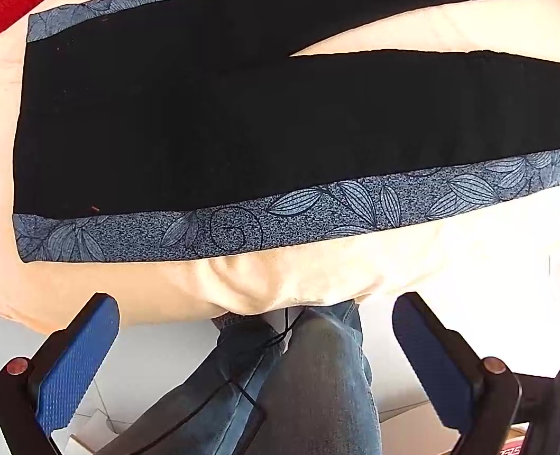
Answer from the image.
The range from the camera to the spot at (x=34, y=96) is 0.314 m.
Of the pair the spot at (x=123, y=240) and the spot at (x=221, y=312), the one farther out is the spot at (x=221, y=312).
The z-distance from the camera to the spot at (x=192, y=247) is 0.315 m.
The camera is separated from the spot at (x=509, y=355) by 0.817 m.
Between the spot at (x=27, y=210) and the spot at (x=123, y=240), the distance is 0.142 m.
